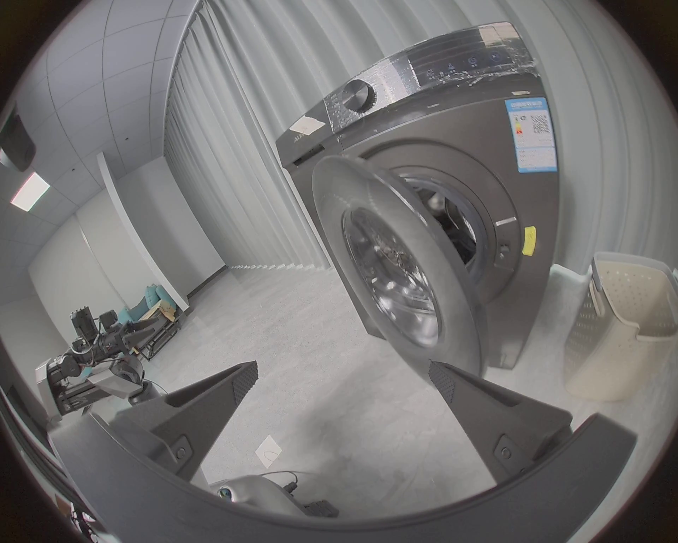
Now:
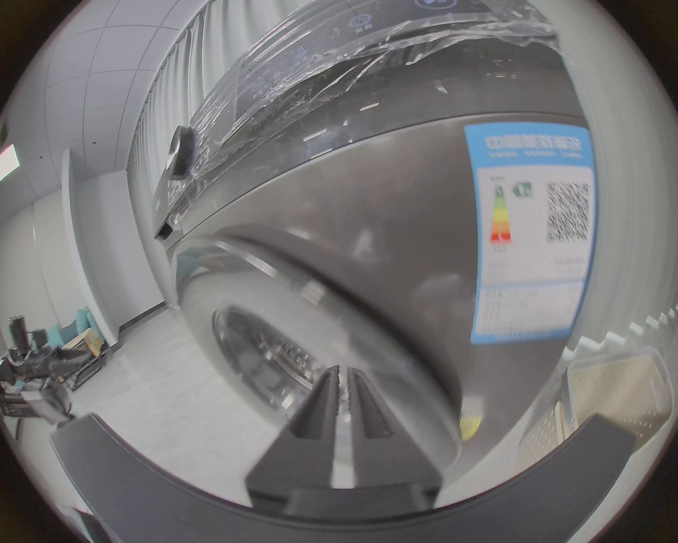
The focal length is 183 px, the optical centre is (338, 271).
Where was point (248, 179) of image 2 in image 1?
[423, 112]
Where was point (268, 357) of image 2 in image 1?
[376, 251]
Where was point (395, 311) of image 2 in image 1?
[489, 162]
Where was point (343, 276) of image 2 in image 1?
[468, 150]
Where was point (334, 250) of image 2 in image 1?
[465, 140]
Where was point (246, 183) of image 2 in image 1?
[422, 113]
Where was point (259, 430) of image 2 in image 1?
[350, 339]
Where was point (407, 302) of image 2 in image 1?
[493, 157]
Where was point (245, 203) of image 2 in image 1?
[419, 122]
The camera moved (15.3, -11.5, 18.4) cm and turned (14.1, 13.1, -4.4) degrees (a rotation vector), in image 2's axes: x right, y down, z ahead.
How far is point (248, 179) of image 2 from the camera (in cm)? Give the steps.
Same point in image 1: (423, 112)
Lens distortion: too large to triangulate
Depth: about 11.1 cm
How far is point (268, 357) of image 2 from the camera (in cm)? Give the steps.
Same point in image 1: (376, 251)
Lens distortion: too large to triangulate
Depth: about 39.0 cm
